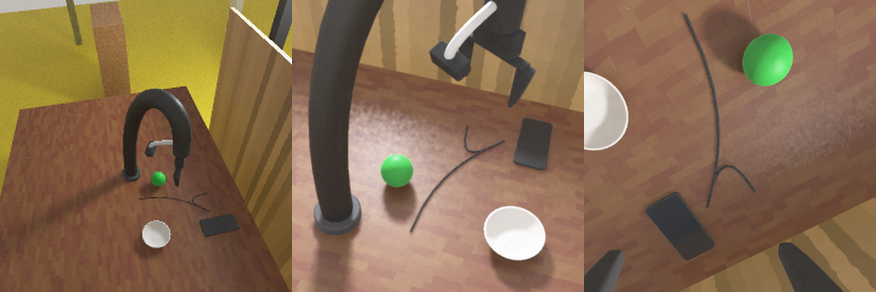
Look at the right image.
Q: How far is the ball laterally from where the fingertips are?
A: From here, 8.9 cm to the right.
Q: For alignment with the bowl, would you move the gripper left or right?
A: Left, as far as I can tell.
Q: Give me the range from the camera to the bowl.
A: I'd say 33.3 cm.
